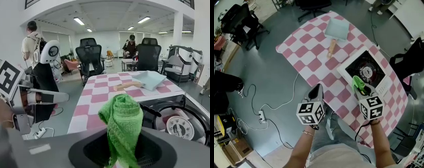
Q: Give me the range from the camera to pixel [94, 64]. Answer in metres.
A: approximately 1.72 meters
Q: Give me the range from the camera to the bunched green cloth at [123, 123]. Answer in metres.
A: approximately 0.07 meters
Q: Give me the range from the camera to pixel [145, 39]. Answer in metres.
A: approximately 1.38 meters
